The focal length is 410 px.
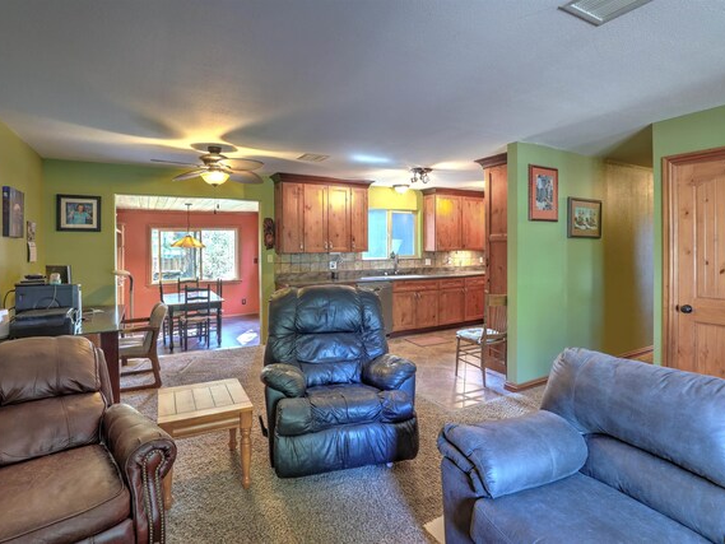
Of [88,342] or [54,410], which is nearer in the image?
[54,410]

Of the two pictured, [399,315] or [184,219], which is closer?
[399,315]

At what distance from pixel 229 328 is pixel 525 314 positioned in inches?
204

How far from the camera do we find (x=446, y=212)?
7.12 meters

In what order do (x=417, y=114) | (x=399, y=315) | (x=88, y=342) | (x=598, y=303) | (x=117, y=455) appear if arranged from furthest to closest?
(x=399, y=315)
(x=598, y=303)
(x=417, y=114)
(x=88, y=342)
(x=117, y=455)

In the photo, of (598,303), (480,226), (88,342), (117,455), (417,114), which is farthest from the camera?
(480,226)

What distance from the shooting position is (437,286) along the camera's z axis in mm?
6703

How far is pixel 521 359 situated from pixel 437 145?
7.41 ft

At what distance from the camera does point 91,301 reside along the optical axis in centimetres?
487

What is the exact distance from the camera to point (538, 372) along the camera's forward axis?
4.17m

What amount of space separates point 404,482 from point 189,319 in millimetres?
4376

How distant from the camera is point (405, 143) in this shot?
4.02 meters

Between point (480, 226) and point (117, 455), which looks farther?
point (480, 226)

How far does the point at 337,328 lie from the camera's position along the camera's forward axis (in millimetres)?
2940

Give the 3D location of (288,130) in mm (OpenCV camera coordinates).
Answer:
(-642, -1224, 3540)

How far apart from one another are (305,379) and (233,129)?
86.5 inches

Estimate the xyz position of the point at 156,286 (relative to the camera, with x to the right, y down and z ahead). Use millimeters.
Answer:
(-4141, 281, 8142)

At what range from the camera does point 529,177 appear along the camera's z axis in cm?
400

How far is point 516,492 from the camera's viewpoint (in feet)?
4.88

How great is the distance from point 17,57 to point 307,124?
1851 mm

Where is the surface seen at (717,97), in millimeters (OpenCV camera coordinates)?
(2464, -1211, 2899)

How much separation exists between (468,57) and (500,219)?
2479 millimetres

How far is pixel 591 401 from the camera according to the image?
5.59 ft
